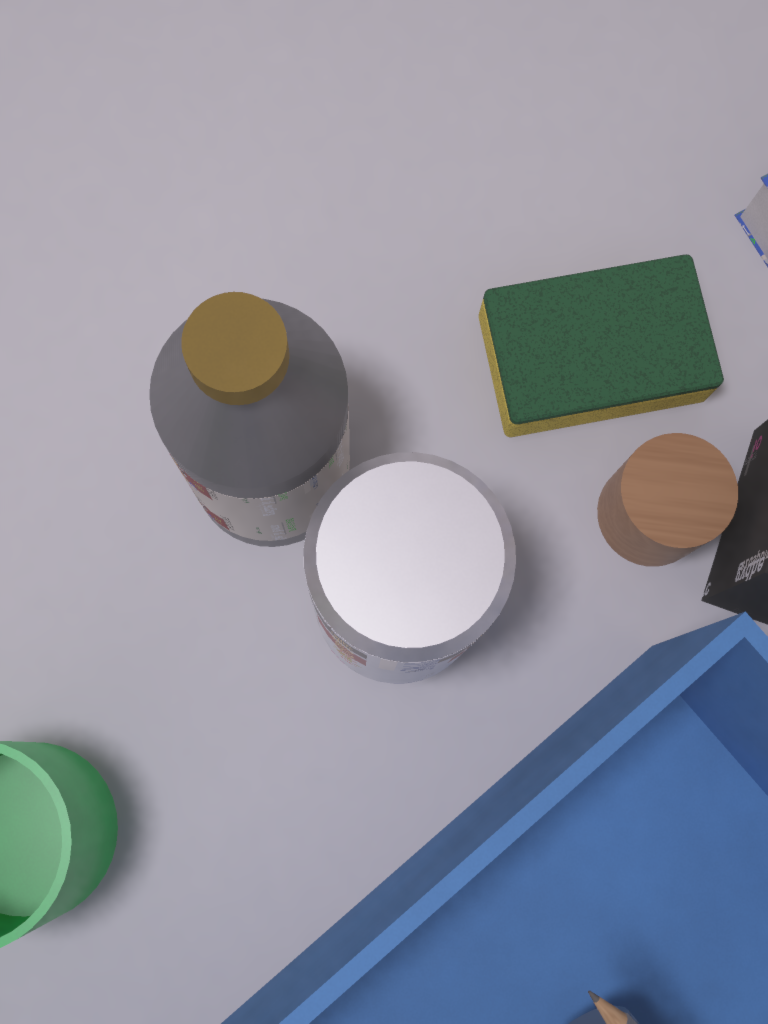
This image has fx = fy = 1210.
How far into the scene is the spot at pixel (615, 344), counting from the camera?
From where the picture was taken, the spot at pixel (615, 344) is about 0.487m away.
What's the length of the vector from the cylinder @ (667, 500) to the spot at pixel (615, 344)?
The straight-line distance between the cylinder @ (667, 500) and the spot at pixel (615, 344) is 0.072m.
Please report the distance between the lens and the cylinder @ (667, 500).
The cylinder @ (667, 500) has a depth from the camera of 0.456m.
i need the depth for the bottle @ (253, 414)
As far as I can tell, the bottle @ (253, 414) is 0.363m from the camera.
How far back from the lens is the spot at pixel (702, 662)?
The z-distance from the camera to the spot at pixel (702, 662) is 0.370m.
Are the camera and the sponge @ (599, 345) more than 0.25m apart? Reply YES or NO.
YES.
